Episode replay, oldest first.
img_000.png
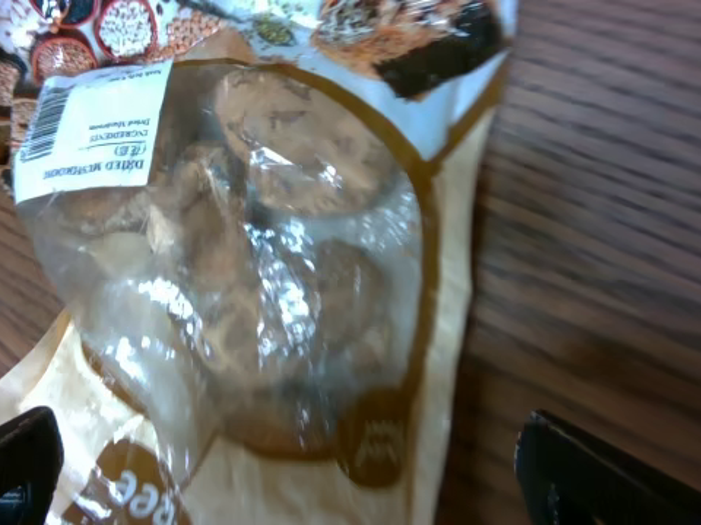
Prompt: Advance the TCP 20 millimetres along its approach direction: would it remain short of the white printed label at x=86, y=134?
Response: Yes

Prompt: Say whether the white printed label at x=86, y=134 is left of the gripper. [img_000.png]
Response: Yes

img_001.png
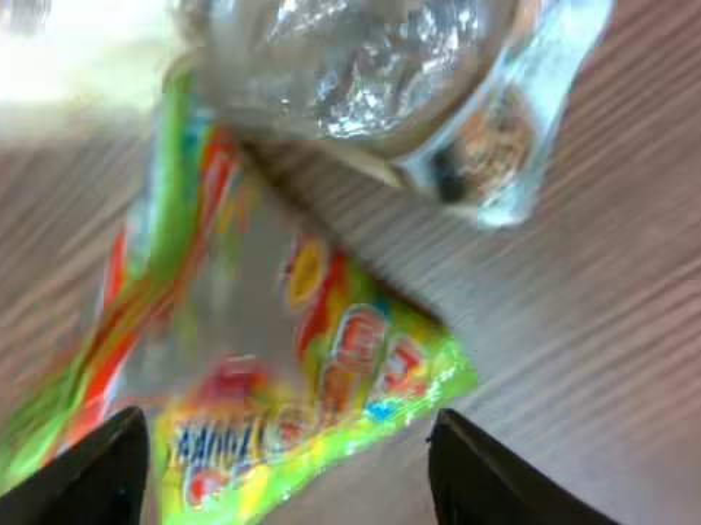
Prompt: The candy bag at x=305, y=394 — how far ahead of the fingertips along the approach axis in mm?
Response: 82 millimetres

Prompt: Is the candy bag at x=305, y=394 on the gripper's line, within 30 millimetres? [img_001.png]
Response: No

